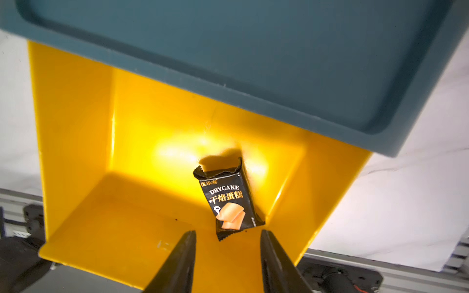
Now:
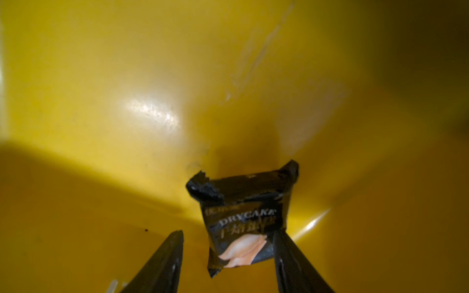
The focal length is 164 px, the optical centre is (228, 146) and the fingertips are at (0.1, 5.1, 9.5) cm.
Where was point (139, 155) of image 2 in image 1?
[172, 170]
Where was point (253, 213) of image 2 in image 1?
[226, 187]
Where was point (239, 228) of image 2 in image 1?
[222, 197]
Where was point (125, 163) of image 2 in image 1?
[165, 176]
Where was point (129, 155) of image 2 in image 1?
[167, 170]
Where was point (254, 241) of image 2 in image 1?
[236, 209]
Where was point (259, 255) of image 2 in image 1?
[244, 223]
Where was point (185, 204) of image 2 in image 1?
[194, 197]
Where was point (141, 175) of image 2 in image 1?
[170, 182]
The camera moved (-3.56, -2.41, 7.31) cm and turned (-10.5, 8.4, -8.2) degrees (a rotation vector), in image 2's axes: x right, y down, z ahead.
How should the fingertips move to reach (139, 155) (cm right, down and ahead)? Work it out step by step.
Match in image 1: (172, 170)
Lens distortion: small, but non-square pixels can throw off triangulation
Estimated depth ≈ 10.1 cm
Right of the camera = (x - centre x) × depth / focal length = (139 - 228) × 10.1 / 164 = -5.5 cm
Down from the camera = (y - centre y) × depth / focal length = (155 - 146) × 10.1 / 164 = 0.6 cm
Offset = (right, down, depth) - fingertips = (-5.5, 0.6, 10.1) - (0.1, 5.1, 9.5) = (-5.6, -4.5, 0.6) cm
Between the fingers? no
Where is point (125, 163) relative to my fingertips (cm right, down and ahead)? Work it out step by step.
Match in image 1: (165, 176)
Lens distortion: small, but non-square pixels can throw off triangulation
Estimated depth ≈ 10.3 cm
Right of the camera = (x - centre x) × depth / focal length = (125 - 228) × 10.3 / 164 = -6.5 cm
Down from the camera = (y - centre y) × depth / focal length = (163 - 146) × 10.3 / 164 = 1.1 cm
Offset = (right, down, depth) - fingertips = (-6.5, 1.1, 10.3) - (0.1, 5.1, 9.5) = (-6.6, -4.0, 0.8) cm
Between the fingers? no
